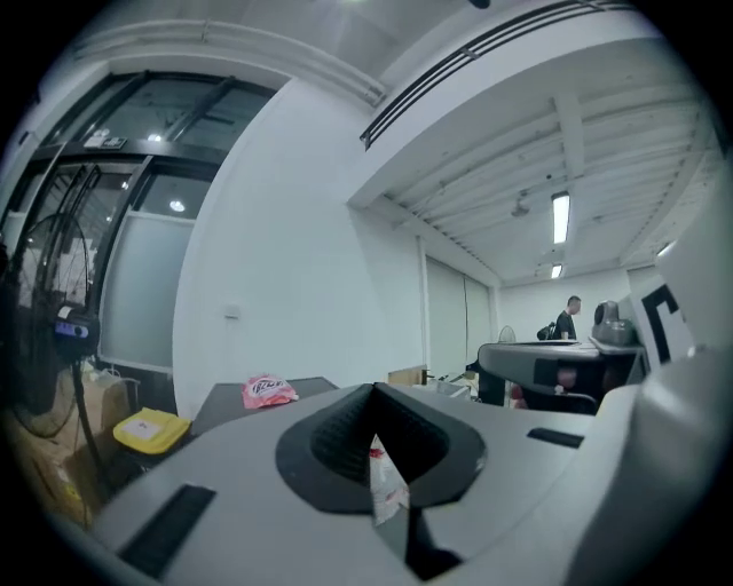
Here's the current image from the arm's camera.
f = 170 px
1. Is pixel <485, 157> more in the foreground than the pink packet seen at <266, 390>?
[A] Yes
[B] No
B
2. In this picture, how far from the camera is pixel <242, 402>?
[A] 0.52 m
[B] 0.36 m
A
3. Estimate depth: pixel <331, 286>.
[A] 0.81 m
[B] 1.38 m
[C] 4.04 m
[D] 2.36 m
B
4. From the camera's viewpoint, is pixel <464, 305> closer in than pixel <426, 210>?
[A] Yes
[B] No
B
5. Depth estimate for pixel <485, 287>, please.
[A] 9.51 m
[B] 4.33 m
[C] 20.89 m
B
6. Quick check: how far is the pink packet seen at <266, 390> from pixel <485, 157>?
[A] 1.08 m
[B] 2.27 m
B
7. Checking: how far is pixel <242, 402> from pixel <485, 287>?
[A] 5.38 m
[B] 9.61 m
A
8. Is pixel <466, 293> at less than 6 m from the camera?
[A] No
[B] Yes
B
